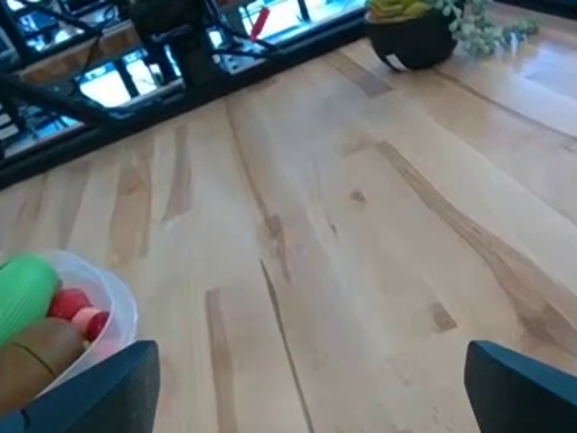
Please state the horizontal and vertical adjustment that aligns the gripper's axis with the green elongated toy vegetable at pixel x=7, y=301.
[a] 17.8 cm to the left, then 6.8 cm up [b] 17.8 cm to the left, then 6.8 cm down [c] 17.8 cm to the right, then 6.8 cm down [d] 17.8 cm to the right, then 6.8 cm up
b
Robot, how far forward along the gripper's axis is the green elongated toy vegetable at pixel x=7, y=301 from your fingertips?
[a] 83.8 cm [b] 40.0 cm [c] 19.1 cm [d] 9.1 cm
c
